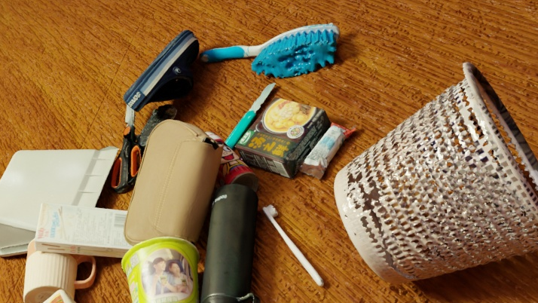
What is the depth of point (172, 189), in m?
1.003
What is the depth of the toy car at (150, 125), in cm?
128.9
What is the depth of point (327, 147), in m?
1.016
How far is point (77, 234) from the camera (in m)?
1.109
